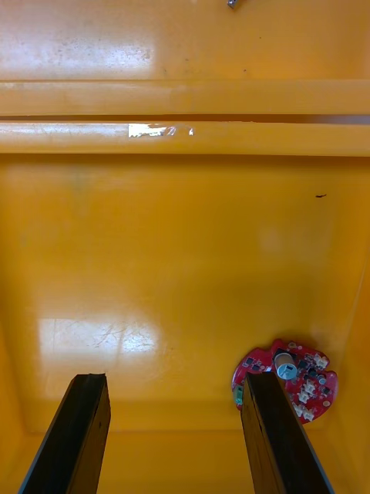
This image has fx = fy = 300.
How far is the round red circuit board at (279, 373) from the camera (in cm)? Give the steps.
Physical size ≈ 9.0 cm
Edges: (243, 358), (334, 397)
Size in the image = √((334 - 243)² + (397 - 358)²) = 99 px
Distance from the camera = focal length × physical size / size in the image = 300 × 9.0 / 99 = 27.3 cm
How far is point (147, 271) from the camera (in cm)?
24.1
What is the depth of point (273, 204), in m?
0.225
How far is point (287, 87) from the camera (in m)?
0.139
